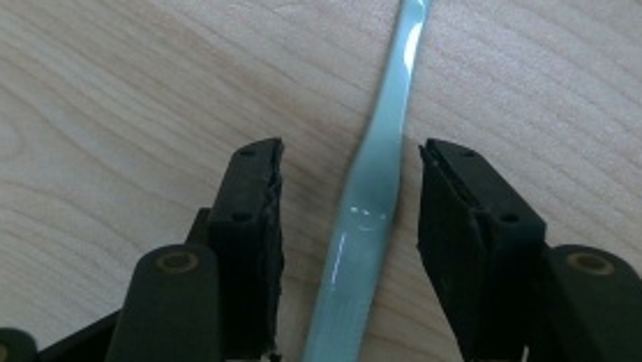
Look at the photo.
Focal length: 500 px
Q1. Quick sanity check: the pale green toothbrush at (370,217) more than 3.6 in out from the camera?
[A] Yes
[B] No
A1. A

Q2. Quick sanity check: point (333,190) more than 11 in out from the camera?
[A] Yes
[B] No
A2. B

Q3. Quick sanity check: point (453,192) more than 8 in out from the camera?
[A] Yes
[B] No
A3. B

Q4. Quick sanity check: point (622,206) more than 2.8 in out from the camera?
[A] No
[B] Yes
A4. B

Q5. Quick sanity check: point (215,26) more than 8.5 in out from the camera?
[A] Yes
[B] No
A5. B

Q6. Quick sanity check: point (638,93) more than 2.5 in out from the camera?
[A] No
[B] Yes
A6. B

